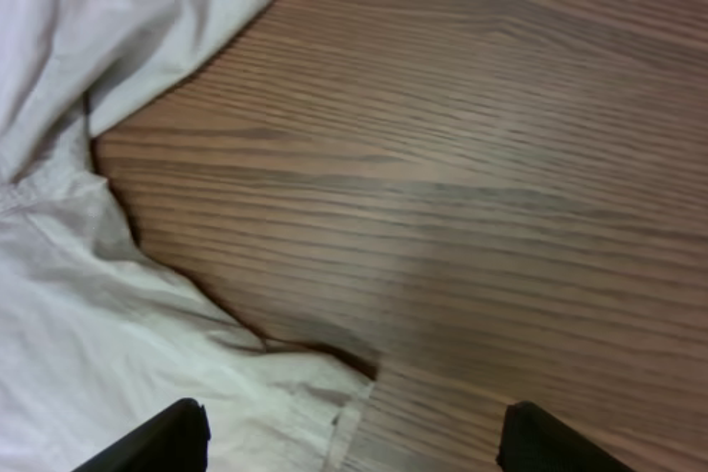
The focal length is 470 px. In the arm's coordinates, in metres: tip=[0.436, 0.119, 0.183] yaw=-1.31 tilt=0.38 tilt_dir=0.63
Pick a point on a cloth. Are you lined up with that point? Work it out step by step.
Cloth: at (63, 336)
Spot straight below the gripper: (399, 289)
Error right in the picture ≈ -0.236 m
Error up in the picture ≈ -0.042 m
Picture right, in the arm's axes = (cos(yaw), sin(yaw)) = (cos(-1.31), sin(-1.31)) = (0.258, -0.966)
Picture up, in the arm's axes = (-sin(yaw), cos(yaw)) = (0.966, 0.258)
Move = error right × picture right + error up × picture up = -0.236 × (0.258, -0.966) + (-0.042) × (0.966, 0.258) = (-0.101, 0.217) m
New position = tip + move = (0.436, 0.119) + (-0.101, 0.217) = (0.335, 0.336) m
Distance to move = √((-0.101)² + 0.217²) = 0.239 m
Lined up (within 0.02 m)? 0.239 ≥ 0.02, so no
